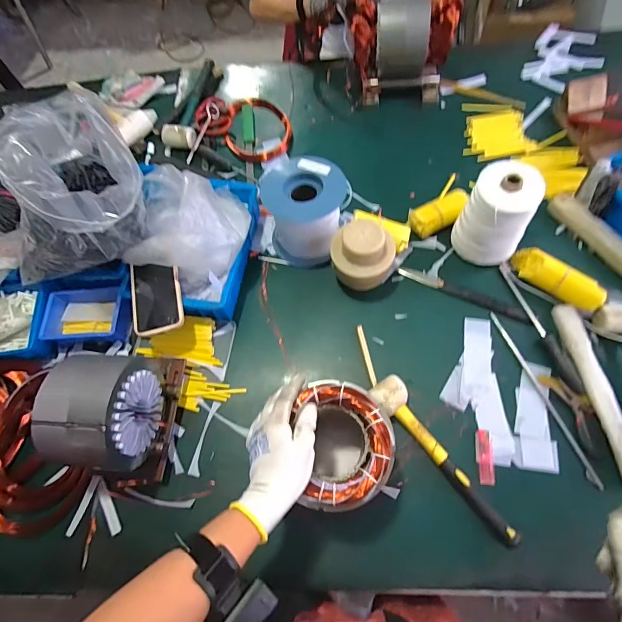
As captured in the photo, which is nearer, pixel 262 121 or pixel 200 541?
pixel 200 541

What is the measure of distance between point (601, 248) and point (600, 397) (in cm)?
29.5

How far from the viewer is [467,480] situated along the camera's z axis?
1.915 ft

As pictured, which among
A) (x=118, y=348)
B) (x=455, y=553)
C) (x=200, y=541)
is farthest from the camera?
(x=118, y=348)

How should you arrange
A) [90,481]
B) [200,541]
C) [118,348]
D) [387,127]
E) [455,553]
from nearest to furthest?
[200,541] → [455,553] → [90,481] → [118,348] → [387,127]

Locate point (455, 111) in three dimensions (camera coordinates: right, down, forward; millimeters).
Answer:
(346, -476, 940)

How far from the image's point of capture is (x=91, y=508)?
24.91 inches

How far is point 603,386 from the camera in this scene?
24.62 inches

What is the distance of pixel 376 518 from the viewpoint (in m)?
0.603

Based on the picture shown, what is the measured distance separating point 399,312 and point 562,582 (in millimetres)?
458

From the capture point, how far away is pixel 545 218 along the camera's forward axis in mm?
789

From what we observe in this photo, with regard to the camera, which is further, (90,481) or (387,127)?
(387,127)

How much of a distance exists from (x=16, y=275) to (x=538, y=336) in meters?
0.953

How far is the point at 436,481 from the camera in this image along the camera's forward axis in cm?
60.6

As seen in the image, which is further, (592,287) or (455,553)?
(592,287)

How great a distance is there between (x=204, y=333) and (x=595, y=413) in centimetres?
66.6

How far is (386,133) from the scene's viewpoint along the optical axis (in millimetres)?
926

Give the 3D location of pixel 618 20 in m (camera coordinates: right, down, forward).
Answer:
(1.458, -1.378, 1.869)

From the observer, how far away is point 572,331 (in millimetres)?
667

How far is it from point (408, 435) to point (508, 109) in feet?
2.598

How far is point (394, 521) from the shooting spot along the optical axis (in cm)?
60.1

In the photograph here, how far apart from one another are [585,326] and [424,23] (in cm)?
69.1

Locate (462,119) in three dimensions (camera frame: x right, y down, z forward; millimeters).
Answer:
(357, -450, 925)
